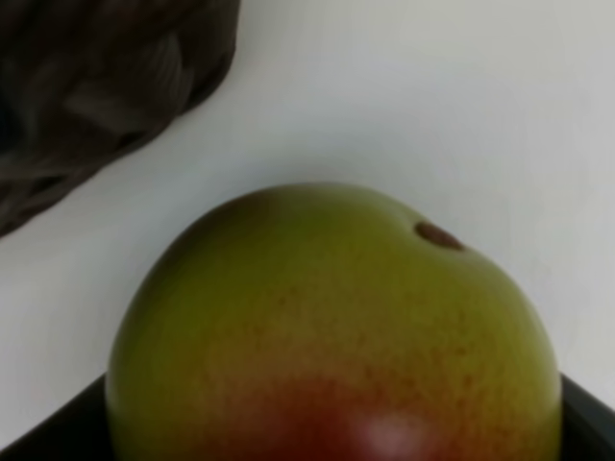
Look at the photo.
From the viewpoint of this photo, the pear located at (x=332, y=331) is 75 mm away.
